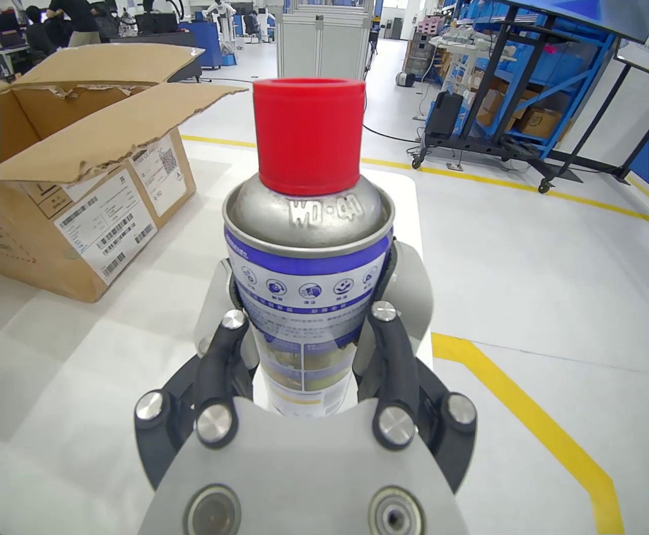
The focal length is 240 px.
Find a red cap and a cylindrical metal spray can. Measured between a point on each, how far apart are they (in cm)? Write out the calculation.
Red cap: pixel (310, 121), depth: about 6.1 cm
Cylindrical metal spray can: pixel (310, 229), depth: about 6.9 cm
Gap in the image plane: about 2.7 cm
Depth gap = 6.9 - 6.1 = 0.8 cm
Total distance = sqrt(gap in the image plane^2 + depth gap^2) = sqrt(2.7^2 + 0.8^2) = 2.8 cm
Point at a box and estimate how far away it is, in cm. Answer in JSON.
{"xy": [95, 172], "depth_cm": 12.9}
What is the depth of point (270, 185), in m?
0.074
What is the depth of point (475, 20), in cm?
239.3
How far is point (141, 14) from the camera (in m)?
2.766
